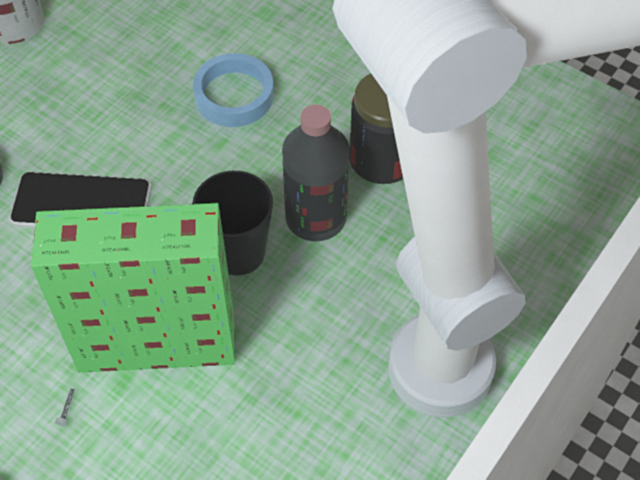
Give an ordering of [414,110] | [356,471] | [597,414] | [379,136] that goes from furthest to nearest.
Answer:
1. [597,414]
2. [379,136]
3. [356,471]
4. [414,110]

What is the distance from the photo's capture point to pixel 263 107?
4.106 ft

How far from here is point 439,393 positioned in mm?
1031

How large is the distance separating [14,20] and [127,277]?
0.51 meters

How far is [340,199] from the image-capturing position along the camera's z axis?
111.9 cm

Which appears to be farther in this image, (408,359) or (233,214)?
(233,214)

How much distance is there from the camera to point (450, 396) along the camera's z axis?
40.53 inches

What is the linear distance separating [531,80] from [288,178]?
0.38 m

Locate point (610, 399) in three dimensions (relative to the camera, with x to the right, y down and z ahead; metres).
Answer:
(0.524, 0.288, 1.894)

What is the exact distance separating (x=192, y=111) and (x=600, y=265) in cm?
64.5

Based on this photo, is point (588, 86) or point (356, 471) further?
point (588, 86)

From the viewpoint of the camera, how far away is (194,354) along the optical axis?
3.478 feet

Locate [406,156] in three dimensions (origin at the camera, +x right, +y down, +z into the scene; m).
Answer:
(0.058, -0.056, 0.707)

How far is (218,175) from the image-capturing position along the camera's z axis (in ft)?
3.60

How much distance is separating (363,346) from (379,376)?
3.8cm

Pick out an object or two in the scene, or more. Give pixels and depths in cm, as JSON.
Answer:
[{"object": "phone", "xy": [74, 194], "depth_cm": 119.1}, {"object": "cup", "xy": [240, 215], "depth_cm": 115.0}]

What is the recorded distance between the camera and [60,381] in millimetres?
1076

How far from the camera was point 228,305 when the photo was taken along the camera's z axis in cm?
102.1
